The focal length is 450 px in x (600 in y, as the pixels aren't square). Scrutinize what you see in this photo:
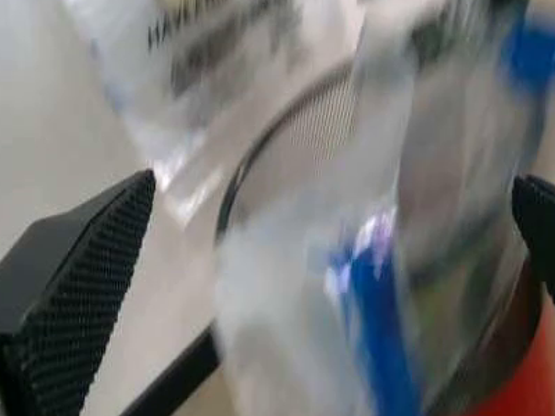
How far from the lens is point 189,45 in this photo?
1.696 feet

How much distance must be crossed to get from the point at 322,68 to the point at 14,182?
14.85 inches

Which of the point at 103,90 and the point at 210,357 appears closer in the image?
the point at 103,90

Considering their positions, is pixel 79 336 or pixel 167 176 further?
pixel 167 176

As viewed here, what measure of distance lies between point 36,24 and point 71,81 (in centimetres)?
5.4

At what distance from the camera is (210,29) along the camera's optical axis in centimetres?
53.2

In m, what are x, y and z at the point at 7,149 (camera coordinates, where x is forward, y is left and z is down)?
(0.496, 0.292, -0.048)

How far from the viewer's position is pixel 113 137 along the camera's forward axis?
0.541 meters

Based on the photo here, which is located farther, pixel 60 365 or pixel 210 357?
pixel 210 357

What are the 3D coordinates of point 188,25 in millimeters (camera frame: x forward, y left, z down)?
(514, 102, -157)

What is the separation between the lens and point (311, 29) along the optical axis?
56.7 cm

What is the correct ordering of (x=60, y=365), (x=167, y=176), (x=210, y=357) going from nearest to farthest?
(x=60, y=365) < (x=167, y=176) < (x=210, y=357)

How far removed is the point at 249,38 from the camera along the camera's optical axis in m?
0.570

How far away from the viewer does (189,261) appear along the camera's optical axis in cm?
61.7

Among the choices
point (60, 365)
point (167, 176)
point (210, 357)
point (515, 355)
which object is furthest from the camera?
point (210, 357)

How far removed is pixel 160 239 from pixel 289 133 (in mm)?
259

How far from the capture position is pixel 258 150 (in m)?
0.387

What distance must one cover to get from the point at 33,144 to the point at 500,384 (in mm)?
489

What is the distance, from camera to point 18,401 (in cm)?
7.4

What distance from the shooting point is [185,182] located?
0.540 meters

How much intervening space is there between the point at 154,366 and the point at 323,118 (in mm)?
374

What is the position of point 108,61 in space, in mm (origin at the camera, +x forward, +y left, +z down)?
(468, 174, -114)

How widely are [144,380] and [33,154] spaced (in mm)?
265
